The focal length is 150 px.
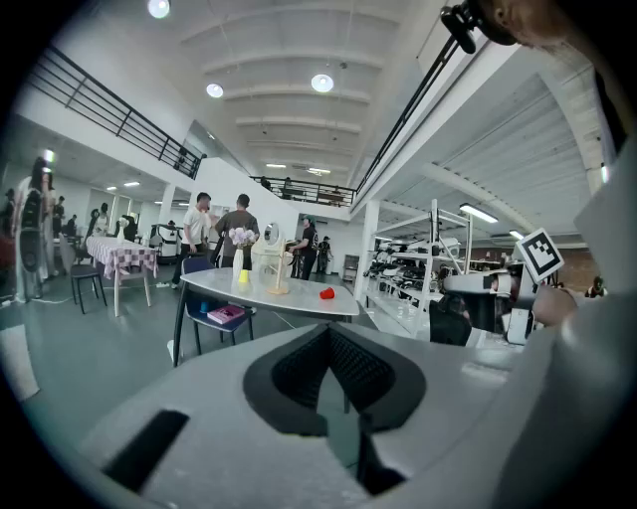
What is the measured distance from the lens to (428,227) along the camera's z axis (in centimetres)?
178.2

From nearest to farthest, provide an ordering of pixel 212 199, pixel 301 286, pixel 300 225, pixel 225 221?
pixel 301 286, pixel 225 221, pixel 212 199, pixel 300 225

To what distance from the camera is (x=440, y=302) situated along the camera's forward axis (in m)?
1.011

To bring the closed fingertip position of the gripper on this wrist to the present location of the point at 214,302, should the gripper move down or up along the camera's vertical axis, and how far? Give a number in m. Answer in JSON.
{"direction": "down", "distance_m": 0.360}

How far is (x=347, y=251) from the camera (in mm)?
6089

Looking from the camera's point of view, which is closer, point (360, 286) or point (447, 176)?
point (447, 176)

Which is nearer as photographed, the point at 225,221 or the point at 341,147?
the point at 225,221

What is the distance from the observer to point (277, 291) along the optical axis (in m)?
0.894

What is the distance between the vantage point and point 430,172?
72.63 inches

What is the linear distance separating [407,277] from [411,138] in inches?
70.54

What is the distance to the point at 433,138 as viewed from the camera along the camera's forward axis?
1172 millimetres

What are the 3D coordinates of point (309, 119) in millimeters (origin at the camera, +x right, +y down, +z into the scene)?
(-527, -5133, 4746)

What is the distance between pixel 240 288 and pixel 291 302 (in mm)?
337

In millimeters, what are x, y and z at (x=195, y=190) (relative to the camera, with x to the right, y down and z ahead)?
(-4186, -2013, 3894)

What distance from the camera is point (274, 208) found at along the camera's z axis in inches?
163.85

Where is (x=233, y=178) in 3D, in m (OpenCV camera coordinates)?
(-2.785, -2.281, 4.035)

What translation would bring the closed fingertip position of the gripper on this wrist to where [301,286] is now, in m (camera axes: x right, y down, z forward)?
(-0.175, 0.225, 1.035)

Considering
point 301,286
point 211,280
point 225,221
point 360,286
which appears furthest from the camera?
point 360,286

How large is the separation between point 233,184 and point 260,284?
4.445 metres

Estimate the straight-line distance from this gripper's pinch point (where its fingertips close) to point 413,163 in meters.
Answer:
2.370

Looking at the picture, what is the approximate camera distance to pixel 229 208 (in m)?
3.986

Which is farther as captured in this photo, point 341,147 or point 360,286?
point 341,147

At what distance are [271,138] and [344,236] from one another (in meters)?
5.680

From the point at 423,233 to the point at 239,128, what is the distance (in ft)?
26.250

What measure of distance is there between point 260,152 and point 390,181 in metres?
7.567

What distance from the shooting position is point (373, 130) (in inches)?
146.25

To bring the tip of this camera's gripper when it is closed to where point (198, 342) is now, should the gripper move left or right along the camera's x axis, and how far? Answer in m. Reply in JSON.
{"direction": "left", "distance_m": 0.938}
